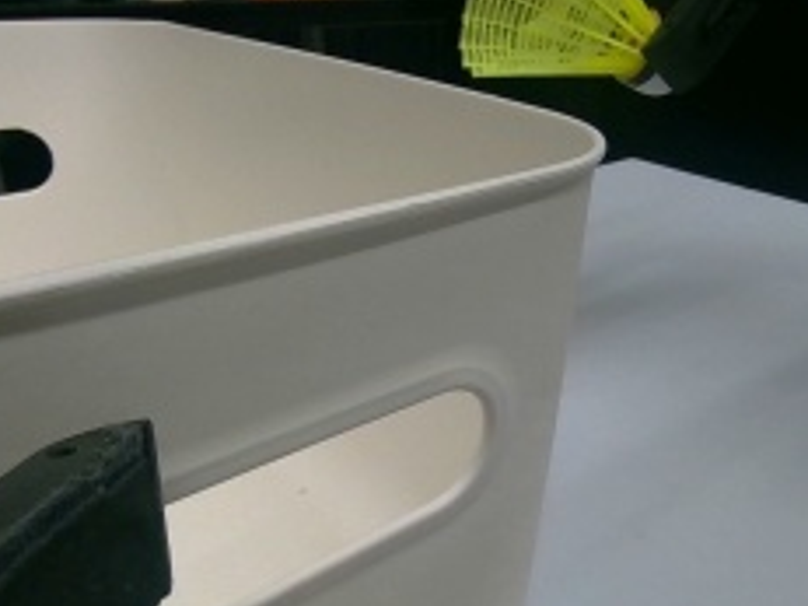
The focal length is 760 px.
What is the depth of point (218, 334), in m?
0.107
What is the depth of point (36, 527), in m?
0.064
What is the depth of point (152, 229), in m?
0.312
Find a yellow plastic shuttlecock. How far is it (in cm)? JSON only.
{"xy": [547, 26], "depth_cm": 28.3}
